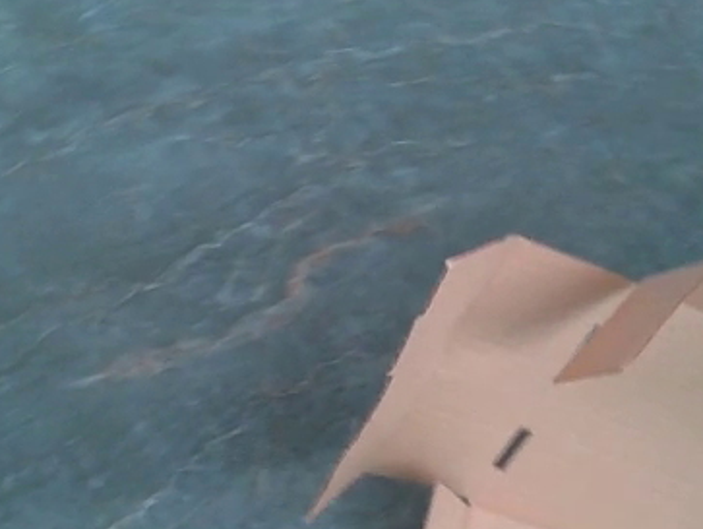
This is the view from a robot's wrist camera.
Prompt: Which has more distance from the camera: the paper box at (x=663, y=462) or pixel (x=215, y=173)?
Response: pixel (x=215, y=173)

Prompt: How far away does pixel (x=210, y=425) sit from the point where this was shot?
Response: approximately 27.0 cm

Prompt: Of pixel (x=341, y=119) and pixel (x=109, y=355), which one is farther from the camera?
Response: pixel (x=341, y=119)

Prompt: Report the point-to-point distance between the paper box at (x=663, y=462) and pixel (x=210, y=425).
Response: approximately 16.1 cm

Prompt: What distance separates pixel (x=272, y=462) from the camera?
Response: approximately 27.1 cm

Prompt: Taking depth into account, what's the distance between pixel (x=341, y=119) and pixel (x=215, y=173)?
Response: approximately 7.4 cm

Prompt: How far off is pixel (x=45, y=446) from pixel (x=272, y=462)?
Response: approximately 7.9 cm

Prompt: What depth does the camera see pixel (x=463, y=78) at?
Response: approximately 41.9 cm

